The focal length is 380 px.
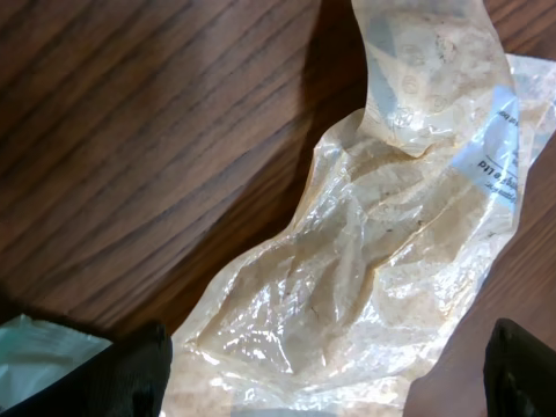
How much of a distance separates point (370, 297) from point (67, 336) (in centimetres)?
10.9

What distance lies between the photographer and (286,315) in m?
0.15

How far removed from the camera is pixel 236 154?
13.4 centimetres

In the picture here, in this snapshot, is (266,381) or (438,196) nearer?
(438,196)

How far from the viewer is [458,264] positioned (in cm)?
15.0

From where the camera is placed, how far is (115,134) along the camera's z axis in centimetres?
11.7

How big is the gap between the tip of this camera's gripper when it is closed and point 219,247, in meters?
0.06

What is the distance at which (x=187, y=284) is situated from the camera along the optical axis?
149 mm

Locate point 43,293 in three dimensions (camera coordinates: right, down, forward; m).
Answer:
(-0.078, 0.028, 0.130)

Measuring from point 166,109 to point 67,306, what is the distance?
3.03 inches

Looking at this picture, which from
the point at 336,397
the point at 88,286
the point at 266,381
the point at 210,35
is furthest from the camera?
the point at 336,397

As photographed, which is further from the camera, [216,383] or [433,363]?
[433,363]

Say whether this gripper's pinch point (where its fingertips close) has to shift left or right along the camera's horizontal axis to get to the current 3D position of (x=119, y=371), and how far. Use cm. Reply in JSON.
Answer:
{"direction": "left", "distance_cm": 3.5}

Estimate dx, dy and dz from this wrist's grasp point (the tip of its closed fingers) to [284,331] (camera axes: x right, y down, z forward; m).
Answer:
(-0.003, 0.016, 0.058)

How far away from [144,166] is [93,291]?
4.9 cm

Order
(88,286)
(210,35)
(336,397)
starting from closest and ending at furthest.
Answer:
(210,35), (88,286), (336,397)

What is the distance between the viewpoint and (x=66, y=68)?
0.11 m

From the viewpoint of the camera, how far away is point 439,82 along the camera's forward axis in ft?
0.33

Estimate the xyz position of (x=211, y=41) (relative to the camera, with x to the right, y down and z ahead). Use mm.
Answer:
(-20, -51, 115)

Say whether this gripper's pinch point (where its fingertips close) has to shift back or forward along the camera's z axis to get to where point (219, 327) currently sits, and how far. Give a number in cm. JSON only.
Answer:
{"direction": "forward", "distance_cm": 5.0}

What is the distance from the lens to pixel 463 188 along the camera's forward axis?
4.94 inches

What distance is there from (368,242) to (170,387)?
91 millimetres

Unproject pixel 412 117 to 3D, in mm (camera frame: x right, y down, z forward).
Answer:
(36, -24, 99)

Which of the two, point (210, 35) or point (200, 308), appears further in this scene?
point (200, 308)

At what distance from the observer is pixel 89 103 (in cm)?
11.1

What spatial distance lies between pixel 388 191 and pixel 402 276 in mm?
36

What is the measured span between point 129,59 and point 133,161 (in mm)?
30
